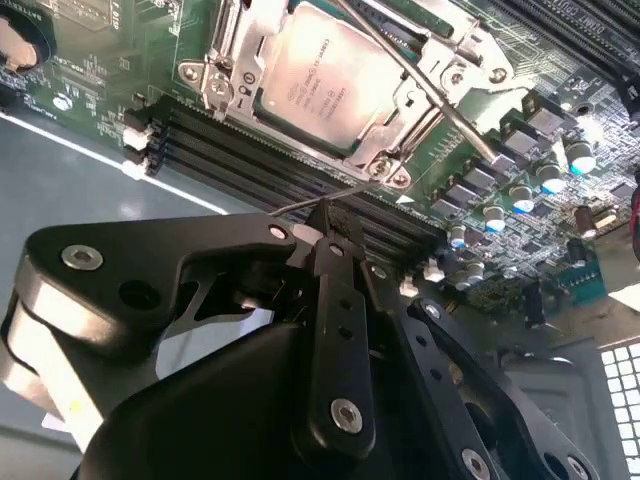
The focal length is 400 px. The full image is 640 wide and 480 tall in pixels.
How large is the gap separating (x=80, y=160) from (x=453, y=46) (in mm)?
166

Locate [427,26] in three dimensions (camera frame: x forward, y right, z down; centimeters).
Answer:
(11.9, 3.3, -6.4)

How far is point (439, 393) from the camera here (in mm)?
77

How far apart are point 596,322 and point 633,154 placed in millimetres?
85

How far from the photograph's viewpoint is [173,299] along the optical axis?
7.3 centimetres

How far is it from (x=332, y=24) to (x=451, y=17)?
0.035 m

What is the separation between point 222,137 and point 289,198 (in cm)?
4.3

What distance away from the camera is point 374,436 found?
0.206 ft

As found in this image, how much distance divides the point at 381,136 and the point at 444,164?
0.031m

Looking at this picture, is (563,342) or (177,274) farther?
(563,342)

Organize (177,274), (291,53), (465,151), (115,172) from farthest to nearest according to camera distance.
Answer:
(115,172)
(465,151)
(291,53)
(177,274)

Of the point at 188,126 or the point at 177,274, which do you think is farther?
the point at 188,126

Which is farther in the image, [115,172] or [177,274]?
[115,172]

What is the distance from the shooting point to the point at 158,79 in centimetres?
15.4

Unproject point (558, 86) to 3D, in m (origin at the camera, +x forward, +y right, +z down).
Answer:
(0.126, 0.077, -0.049)

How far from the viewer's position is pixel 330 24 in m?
0.118

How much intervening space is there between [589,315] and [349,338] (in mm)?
164

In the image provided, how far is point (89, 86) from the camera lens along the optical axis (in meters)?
0.164

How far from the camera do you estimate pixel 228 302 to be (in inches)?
4.22

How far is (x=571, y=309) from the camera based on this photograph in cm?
19.8

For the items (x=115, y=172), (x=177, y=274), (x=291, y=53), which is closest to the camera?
(x=177, y=274)

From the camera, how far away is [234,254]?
9.7cm

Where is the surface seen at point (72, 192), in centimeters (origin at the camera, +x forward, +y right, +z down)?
(17.4, -11.0, -2.1)
